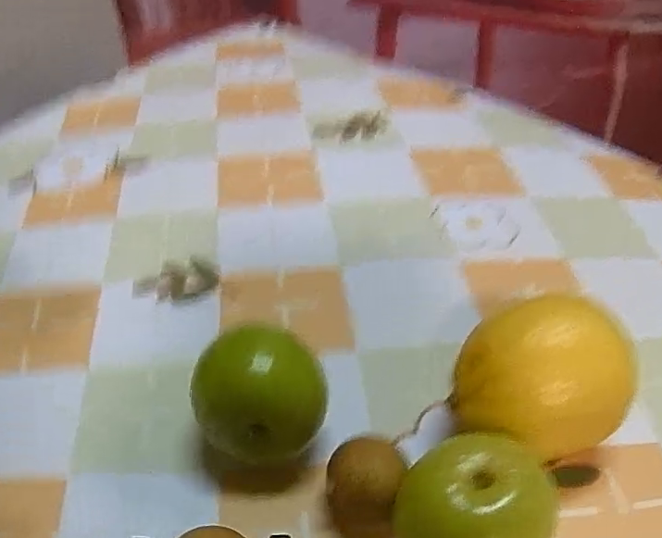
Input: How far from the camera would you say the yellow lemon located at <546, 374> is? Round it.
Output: 20 centimetres
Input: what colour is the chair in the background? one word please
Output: red
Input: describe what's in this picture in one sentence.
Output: a few pieces of fruit, two of them green, one yellow and one small and brown, sit on a checkered tablecloth with something red behind the table.
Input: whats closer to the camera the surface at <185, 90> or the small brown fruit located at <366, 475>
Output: the small brown fruit located at <366, 475>
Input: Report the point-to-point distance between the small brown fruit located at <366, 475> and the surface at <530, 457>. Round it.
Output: 5 centimetres
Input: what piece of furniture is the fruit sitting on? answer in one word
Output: table
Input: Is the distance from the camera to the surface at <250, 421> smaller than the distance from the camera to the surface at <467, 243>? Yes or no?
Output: yes
